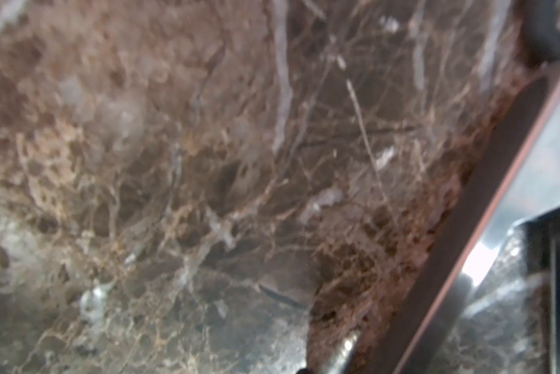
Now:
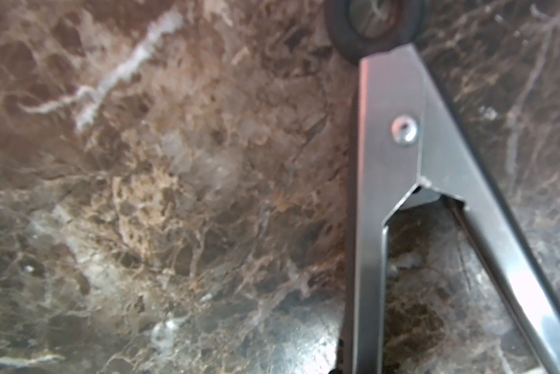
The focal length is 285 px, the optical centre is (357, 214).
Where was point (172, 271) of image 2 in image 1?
[91, 233]
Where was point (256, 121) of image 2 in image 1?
[154, 56]
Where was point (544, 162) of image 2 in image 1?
[453, 74]
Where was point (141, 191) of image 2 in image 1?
[47, 147]
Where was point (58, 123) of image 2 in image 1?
out of view
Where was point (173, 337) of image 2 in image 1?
[102, 306]
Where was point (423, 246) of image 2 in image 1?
[342, 179]
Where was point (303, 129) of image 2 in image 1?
[203, 60]
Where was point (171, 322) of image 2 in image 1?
[98, 290]
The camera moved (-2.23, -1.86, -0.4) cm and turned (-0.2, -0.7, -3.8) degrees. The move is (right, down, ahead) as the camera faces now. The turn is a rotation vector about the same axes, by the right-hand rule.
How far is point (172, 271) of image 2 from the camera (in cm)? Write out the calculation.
Match in image 1: (91, 233)
Lens distortion: small
Corrected for the turn = (91, 233) rotated by (0.2, 0.7, 3.8) degrees = (97, 214)
Disparity in x = 97 − 172 = -75 px
Pixels from centre = 97 − 357 = -260 px
Depth = (focal length × move right − pixels from centre × move ahead) / disparity = (285 × (-2.23) − (-260) × (-0.4)) / (-75) = (-635.55 − 104) / (-75) = -739.55 / (-75) = 9.9 cm
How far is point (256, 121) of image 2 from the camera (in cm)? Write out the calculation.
Match in image 1: (154, 56)
Lens distortion: small, but non-square pixels can throw off triangulation
Depth by eye ≈ 8.1 cm
